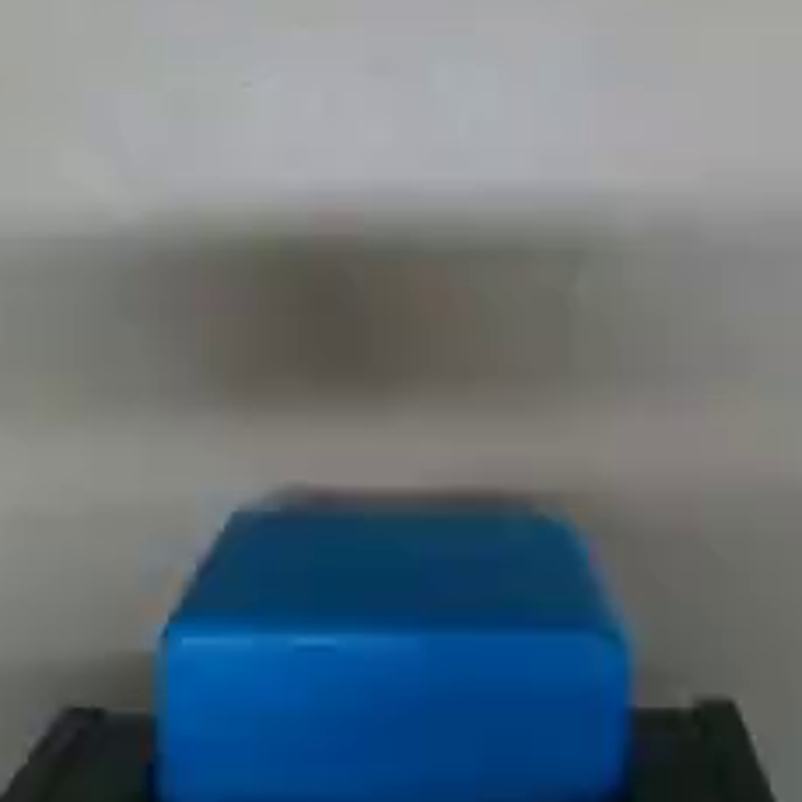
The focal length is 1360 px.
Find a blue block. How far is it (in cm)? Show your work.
Position in the image: (393, 681)
Edges: (159, 782), (618, 782)
Apparent size = 618 - 159 = 459 px
True size ≈ 4.3 cm
Distance from the camera = focal length · true size / apparent size = 1360 · 4.3 / 459 = 12.7 cm
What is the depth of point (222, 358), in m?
0.207
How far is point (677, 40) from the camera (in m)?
0.207
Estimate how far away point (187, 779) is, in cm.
12.7
